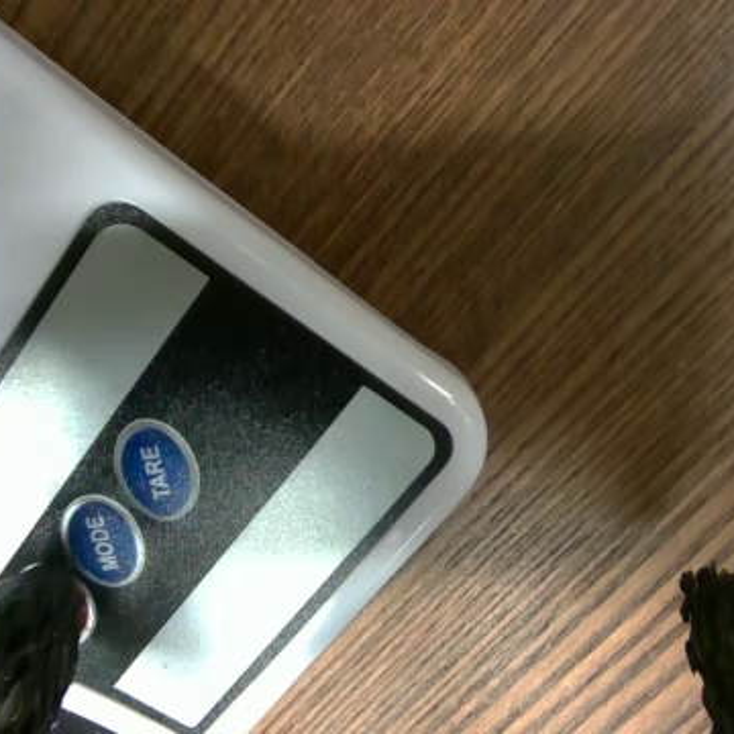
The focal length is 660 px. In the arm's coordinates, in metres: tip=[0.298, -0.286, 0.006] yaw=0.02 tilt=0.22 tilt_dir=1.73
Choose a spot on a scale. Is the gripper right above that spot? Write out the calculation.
Scale: at (72, 378)
Spot straight below the gripper: (392, 585)
Error right in the picture ~ -0.041 m
Error up in the picture ~ 0.034 m
Picture right, in the arm's axes = (cos(yaw), sin(yaw)) = (cos(0.02), sin(0.02)) = (1.000, 0.020)
Picture up, in the arm's axes = (-sin(yaw), cos(yaw)) = (-0.020, 1.000)
Move = error right * picture right + error up * picture up = -0.041 * (1.000, 0.020) + 0.034 * (-0.020, 1.000) = (-0.042, 0.033) m
Goal = tip + move = (0.298, -0.286) + (-0.042, 0.033) = (0.256, -0.253) m
Distance to move = sqrt((-0.042)**2 + 0.033**2) = 0.053 m
Lined up (within 0.02 m)? 0.053 >= 0.02, so no
